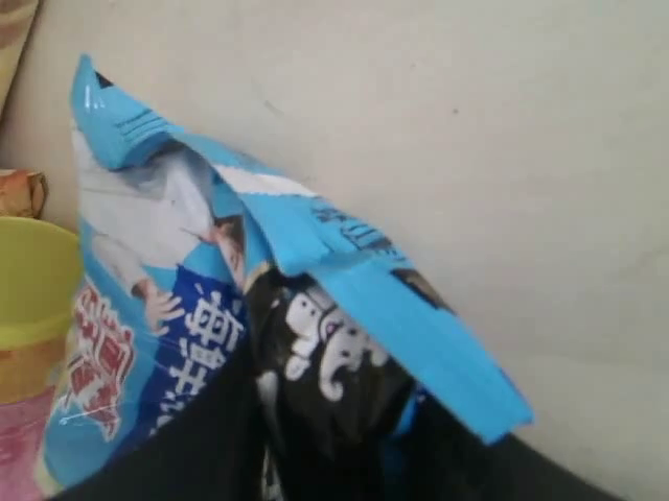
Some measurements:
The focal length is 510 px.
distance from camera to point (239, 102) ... 15.6 cm.
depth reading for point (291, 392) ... 7.9 cm.
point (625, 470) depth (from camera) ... 9.7 cm.
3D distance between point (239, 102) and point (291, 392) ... 10.2 cm.
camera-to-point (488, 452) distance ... 7.1 cm.
